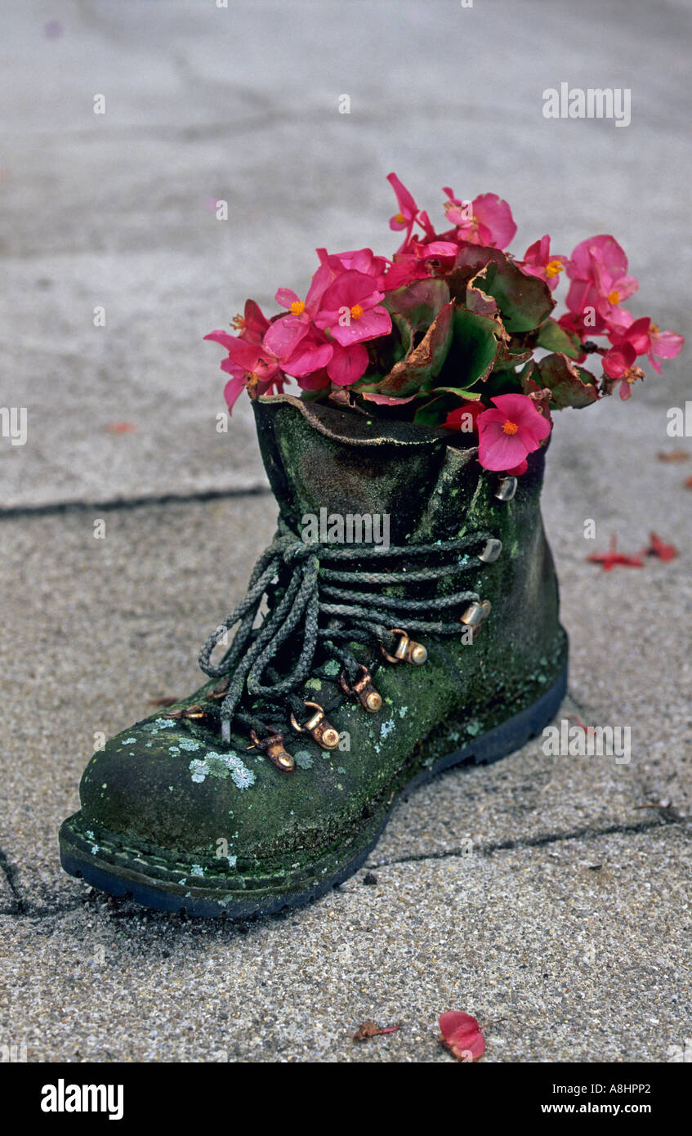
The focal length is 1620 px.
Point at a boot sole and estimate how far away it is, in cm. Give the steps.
Pixel: (319, 885)
Endpoints: (107, 892), (564, 694)
Apparent size = √((564 − 107)² + (892 − 694)²) = 498 px
Real size ≈ 22.0 cm
Depth = focal length × real size / apparent size = 1620 × 22.0 / 498 = 71.6 cm
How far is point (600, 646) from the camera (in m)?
0.978
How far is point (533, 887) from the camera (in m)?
0.769
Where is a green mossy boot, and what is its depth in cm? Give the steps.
Pixel: (333, 673)
Endpoints: (147, 905), (542, 450)
Apparent size = √((542 − 147)² + (905 − 450)²) = 603 px
Real size ≈ 28.2 cm
Depth = focal length × real size / apparent size = 1620 × 28.2 / 603 = 75.8 cm
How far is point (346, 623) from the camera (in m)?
0.767
